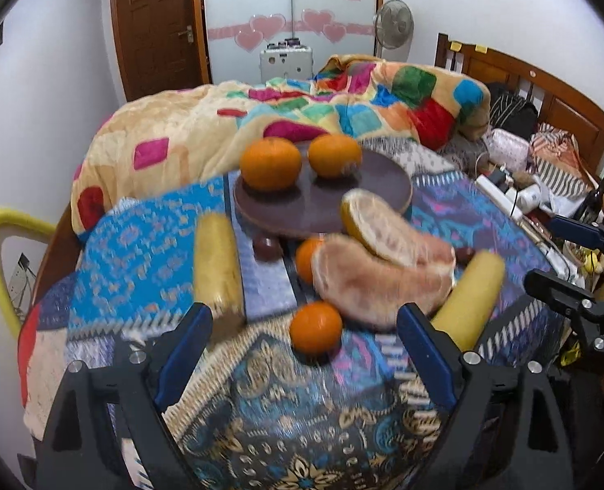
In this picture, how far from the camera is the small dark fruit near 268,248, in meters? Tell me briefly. Estimated at 0.208 meters.
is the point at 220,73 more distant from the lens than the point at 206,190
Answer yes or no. Yes
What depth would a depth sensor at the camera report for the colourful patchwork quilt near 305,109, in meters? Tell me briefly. Depth: 0.584 meters.
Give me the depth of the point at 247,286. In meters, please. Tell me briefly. It's roughly 0.195 meters from the lens.
